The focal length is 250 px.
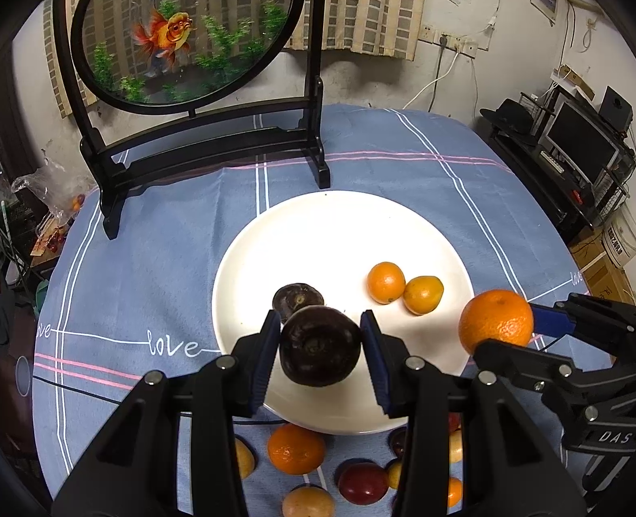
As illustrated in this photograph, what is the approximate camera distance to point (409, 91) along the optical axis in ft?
2.810

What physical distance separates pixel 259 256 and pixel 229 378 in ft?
0.619

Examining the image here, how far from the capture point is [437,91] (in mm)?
848

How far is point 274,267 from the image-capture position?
25.5 cm

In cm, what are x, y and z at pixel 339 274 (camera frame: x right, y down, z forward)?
(2.3, 1.6, 25.9)

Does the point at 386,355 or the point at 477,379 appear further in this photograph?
the point at 386,355

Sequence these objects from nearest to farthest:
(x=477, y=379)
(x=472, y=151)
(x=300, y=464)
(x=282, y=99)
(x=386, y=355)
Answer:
(x=477, y=379)
(x=386, y=355)
(x=300, y=464)
(x=282, y=99)
(x=472, y=151)

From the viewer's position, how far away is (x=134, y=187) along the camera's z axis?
336 millimetres

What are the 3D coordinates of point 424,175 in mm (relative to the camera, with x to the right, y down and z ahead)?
(170, -132, 356)

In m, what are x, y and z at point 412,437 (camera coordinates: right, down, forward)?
(0.024, 0.046, 0.048)

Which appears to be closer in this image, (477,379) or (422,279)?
(477,379)

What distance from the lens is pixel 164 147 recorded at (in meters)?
0.383

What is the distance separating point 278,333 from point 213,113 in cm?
30.1

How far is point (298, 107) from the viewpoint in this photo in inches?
11.86

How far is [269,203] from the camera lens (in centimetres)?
32.4

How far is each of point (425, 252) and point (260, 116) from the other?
414 millimetres

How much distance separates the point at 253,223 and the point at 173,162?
0.627 feet

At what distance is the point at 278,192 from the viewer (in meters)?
0.339

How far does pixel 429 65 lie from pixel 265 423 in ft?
4.038

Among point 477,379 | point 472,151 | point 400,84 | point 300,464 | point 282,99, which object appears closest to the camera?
point 477,379

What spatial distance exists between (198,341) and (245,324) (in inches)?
2.08

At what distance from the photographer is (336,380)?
0.111 m

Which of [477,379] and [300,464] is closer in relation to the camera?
[477,379]
